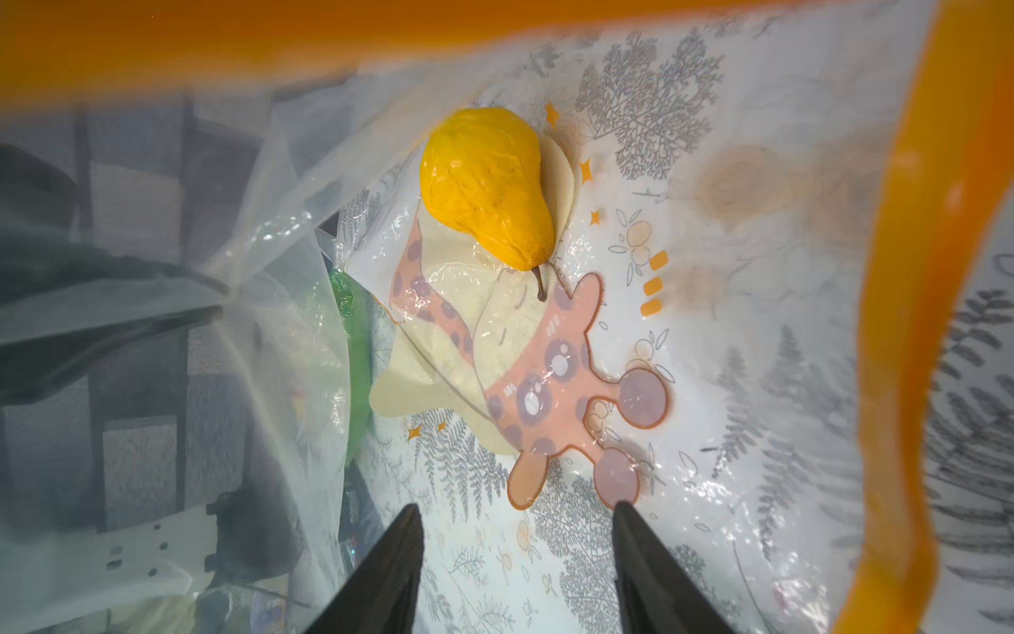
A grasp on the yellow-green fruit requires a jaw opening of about 6.6 cm.
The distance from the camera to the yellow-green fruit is 18.6 cm.
